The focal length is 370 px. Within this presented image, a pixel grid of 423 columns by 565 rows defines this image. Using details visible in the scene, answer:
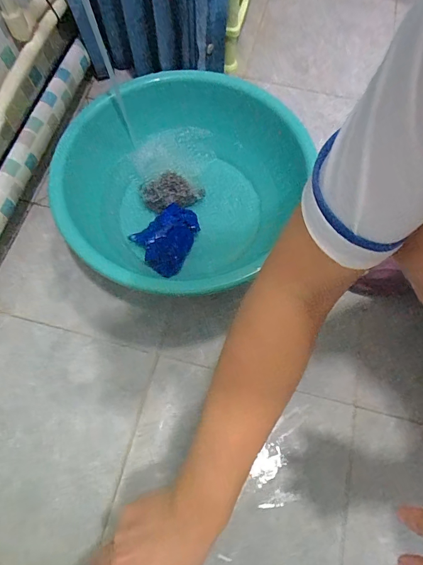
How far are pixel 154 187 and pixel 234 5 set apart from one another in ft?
1.19

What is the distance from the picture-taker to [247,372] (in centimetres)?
30.5

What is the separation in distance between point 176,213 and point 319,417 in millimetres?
385

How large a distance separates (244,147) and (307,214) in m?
0.44

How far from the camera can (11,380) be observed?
1.867 feet

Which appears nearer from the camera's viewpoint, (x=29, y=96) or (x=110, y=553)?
(x=110, y=553)

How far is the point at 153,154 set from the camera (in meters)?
0.66

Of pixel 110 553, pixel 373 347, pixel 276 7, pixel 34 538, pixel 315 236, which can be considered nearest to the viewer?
pixel 315 236

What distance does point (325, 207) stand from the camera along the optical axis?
10.04 inches

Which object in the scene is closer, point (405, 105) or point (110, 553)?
point (405, 105)

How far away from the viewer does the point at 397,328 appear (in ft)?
1.93

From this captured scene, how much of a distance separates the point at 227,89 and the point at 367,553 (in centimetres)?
70.7

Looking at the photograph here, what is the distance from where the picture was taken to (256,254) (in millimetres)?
612

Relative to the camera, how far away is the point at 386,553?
488mm

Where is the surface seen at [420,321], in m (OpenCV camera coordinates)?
(0.330, 0.060, 0.586)

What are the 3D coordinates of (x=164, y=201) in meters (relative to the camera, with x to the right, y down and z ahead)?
(-0.078, -0.137, 0.628)

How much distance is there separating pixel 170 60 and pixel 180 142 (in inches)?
5.77

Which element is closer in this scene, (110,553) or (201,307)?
(110,553)

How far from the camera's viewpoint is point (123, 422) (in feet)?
1.79

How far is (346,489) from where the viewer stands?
516 mm

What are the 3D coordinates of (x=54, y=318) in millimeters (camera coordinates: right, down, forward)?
(-247, 55, 602)

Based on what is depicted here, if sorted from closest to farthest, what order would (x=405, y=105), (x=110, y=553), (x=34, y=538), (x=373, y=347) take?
(x=405, y=105), (x=110, y=553), (x=34, y=538), (x=373, y=347)

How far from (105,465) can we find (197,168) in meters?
0.48
